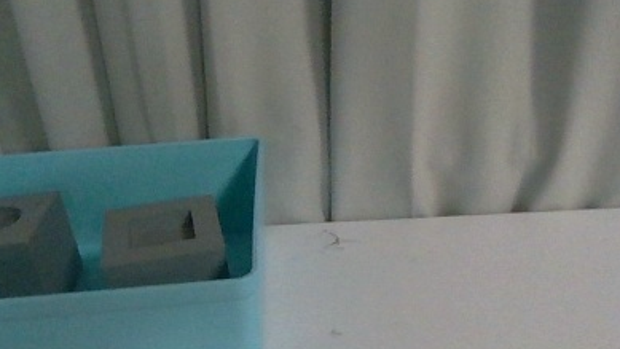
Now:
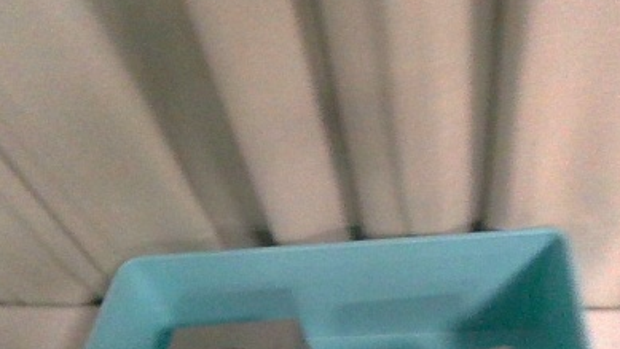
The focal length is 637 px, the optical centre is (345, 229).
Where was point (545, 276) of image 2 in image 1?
[250, 175]
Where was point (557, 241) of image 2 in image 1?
[254, 144]
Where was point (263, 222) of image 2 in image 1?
[43, 142]
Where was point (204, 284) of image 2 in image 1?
out of view
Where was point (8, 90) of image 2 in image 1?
out of view
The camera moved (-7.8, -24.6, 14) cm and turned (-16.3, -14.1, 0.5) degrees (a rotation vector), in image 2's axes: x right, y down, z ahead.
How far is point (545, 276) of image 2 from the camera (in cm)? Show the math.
In image 1: (250, 175)
Lens distortion: small
Without the rotation = (250, 175) rotated by (16.3, 14.1, -0.5) degrees = (406, -17)
Shift in y = -17 - 276 = -293 px
Pixels from centre = -17 - 229 = -246 px
Depth = (focal length · move down - pixels from centre · move ahead) / shift = (637 · (-24.6) - (-246) · 14) / (-293) = (-15670.2 - (-3444)) / (-293) = -12226.2 / (-293) = 41.7 cm
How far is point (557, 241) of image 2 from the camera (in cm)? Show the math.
In image 1: (254, 144)
Lens distortion: small
Without the rotation = (254, 144) rotated by (16.3, 14.1, -0.5) degrees = (410, -53)
Shift in y = -53 - 241 = -294 px
Pixels from centre = -53 - 229 = -282 px
Depth = (focal length · move down - pixels from centre · move ahead) / shift = (637 · (-24.6) - (-282) · 14) / (-294) = (-15670.2 - (-3948)) / (-294) = -11722.2 / (-294) = 39.9 cm
